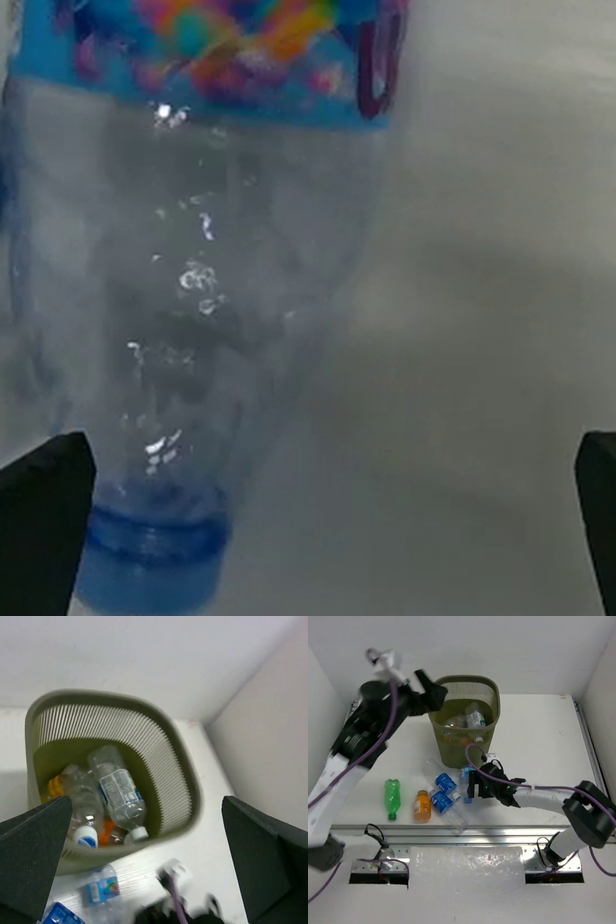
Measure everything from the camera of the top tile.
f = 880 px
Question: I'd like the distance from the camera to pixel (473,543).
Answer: It's roughly 0.182 metres from the lens.

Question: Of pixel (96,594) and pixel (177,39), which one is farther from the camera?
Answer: Pixel (96,594).

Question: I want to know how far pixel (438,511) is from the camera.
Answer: The camera is 0.183 metres from pixel (438,511).

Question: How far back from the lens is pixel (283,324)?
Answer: Depth: 0.173 metres.

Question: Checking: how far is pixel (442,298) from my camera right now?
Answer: It's about 0.178 metres away.

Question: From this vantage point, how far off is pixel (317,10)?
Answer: That's 0.133 metres.

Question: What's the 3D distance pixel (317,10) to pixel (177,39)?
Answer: Roughly 0.021 metres in a straight line.

